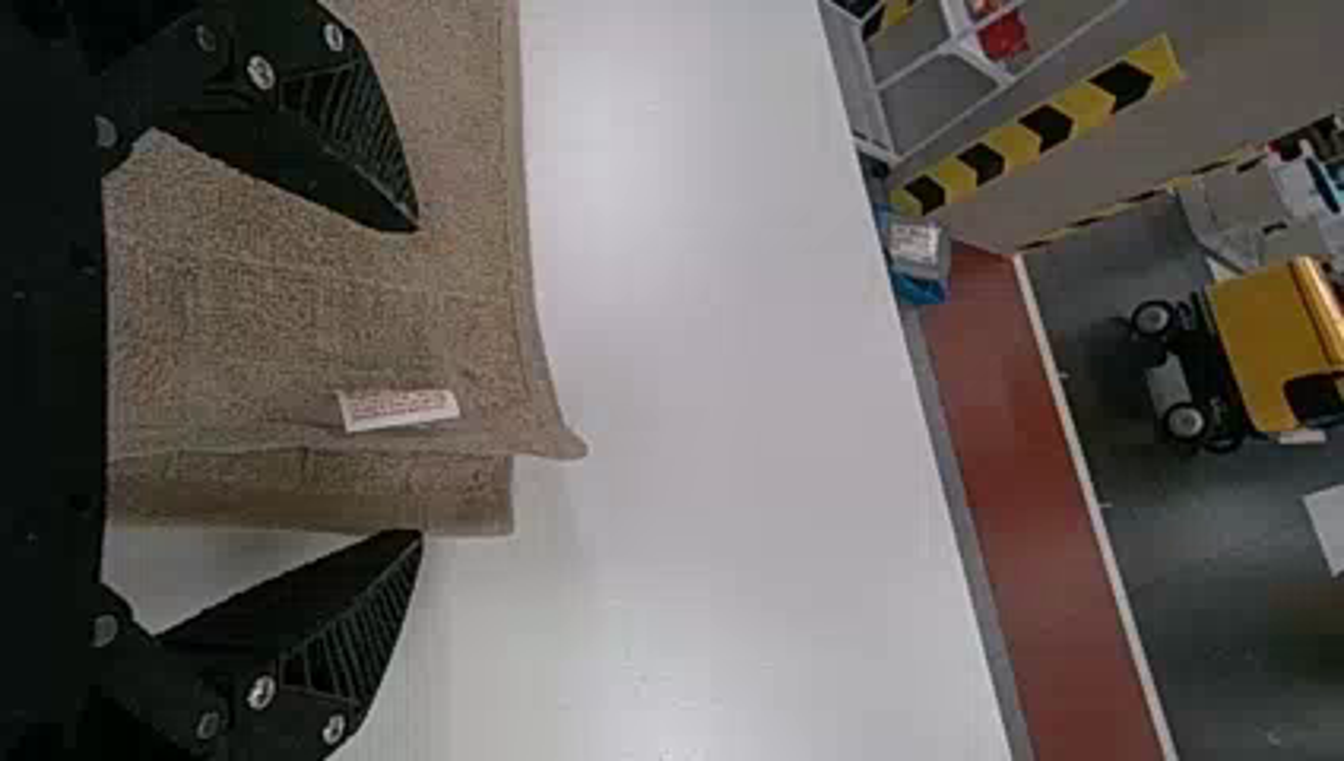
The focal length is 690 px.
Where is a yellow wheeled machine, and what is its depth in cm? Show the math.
Position in the image: (1247, 372)
Opposite edges: (1228, 282), (1273, 437)
Size in pixels = √((1273 − 1228)² + (437 − 282)²) = 161 px
True size ≈ 73.4 cm
Distance from the camera = focal length × true size / size in pixels = 690 × 73.4 / 161 = 314.6 cm
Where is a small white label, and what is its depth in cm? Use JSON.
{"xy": [375, 410], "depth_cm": 20.0}
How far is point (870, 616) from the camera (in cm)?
32.2
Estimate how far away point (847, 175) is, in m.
0.436
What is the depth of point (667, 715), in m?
0.240
